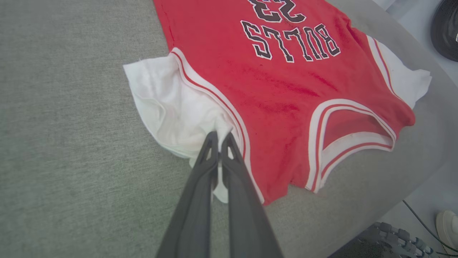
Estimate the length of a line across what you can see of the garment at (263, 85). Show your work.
True size ≈ 30.5 cm
Edges: (164, 32), (382, 149)
Apparent size = sqrt((382 - 164)^2 + (149 - 32)^2) = 247 px
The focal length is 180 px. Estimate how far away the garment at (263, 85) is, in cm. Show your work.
Distance = focal length * true size / apparent size = 180 * 30.5 / 247 = 22.2 cm
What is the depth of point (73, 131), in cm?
13.3
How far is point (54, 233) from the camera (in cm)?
10.8
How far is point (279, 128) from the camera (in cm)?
18.0
